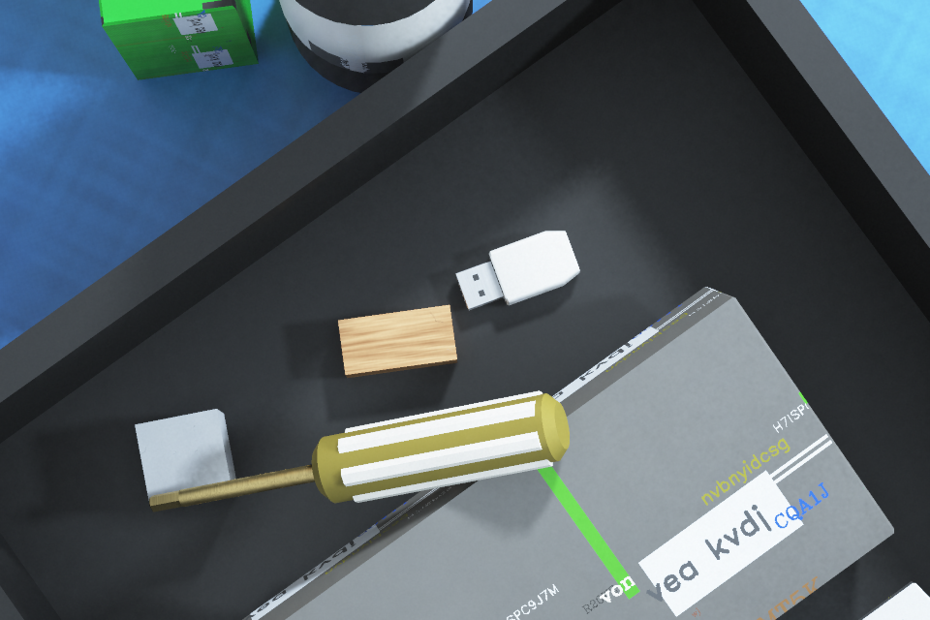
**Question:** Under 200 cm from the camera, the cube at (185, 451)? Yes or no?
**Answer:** yes

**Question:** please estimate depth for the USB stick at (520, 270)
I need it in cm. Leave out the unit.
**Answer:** 91.0

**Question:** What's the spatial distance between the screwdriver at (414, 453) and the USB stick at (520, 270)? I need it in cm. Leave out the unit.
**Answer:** 8.7

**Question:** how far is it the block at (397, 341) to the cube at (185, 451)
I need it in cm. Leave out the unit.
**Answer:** 7.4

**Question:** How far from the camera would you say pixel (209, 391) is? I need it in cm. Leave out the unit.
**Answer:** 91.7

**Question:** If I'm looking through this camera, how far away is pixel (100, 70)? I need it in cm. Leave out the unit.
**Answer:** 93.0

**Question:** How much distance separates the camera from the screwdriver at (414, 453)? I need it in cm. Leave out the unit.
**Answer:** 85.0

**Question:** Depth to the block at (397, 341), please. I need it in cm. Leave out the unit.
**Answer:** 90.4

